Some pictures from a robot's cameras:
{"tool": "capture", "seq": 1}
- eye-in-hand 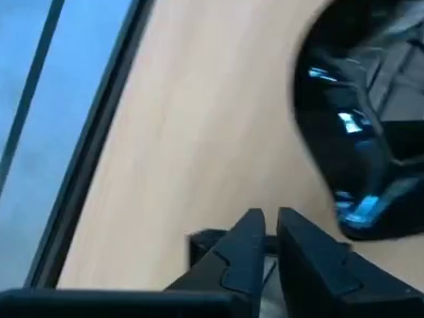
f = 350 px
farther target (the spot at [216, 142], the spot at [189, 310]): spot at [216, 142]
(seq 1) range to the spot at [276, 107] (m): 0.16
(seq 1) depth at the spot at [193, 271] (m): 0.07
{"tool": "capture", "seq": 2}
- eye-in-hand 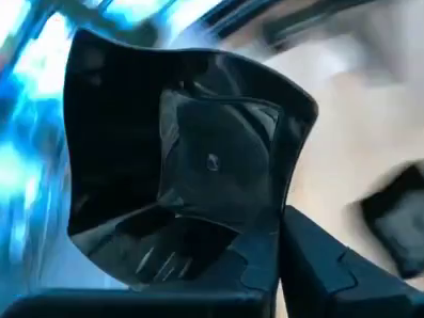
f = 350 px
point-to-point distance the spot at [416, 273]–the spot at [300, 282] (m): 0.30
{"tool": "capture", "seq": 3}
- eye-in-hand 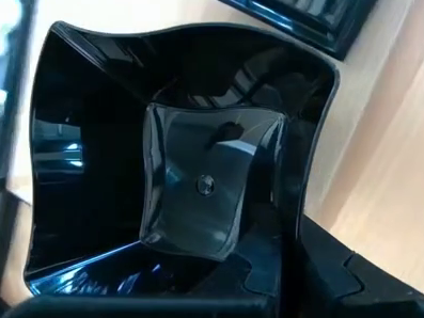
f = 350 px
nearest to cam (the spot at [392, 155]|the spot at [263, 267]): spot at [263, 267]
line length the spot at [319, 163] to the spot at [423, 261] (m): 0.07
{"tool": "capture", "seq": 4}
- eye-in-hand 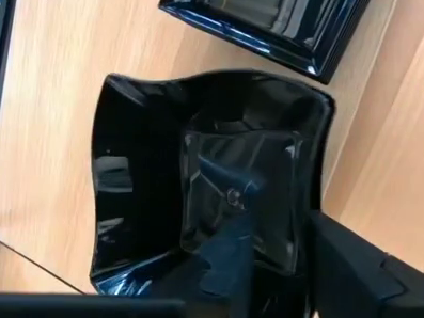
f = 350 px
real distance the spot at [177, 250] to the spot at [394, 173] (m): 0.11
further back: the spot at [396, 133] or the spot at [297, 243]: spot at [396, 133]
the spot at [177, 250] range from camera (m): 0.13
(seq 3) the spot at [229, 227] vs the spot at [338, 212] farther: spot at [338, 212]
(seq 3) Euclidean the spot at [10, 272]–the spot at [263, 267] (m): 0.30
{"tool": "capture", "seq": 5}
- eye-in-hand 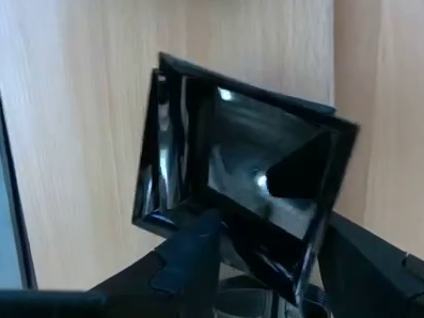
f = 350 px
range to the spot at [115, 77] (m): 0.18
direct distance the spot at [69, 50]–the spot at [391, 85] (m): 0.17
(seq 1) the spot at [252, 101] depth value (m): 0.17
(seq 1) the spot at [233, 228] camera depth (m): 0.09
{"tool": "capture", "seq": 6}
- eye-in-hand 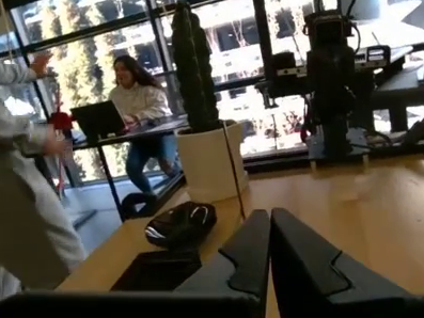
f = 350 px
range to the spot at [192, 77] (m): 0.63
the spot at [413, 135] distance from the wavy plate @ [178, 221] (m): 0.52
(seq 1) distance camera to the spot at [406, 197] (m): 0.10
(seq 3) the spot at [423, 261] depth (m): 0.15
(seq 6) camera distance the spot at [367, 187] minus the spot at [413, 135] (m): -0.09
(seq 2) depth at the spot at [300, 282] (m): 0.07
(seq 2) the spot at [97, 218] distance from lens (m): 0.14
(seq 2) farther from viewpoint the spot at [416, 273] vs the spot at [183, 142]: spot at [416, 273]
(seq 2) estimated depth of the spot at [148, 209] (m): 0.14
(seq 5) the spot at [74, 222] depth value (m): 0.22
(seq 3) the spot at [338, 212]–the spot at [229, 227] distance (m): 0.07
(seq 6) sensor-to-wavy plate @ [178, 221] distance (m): 0.45
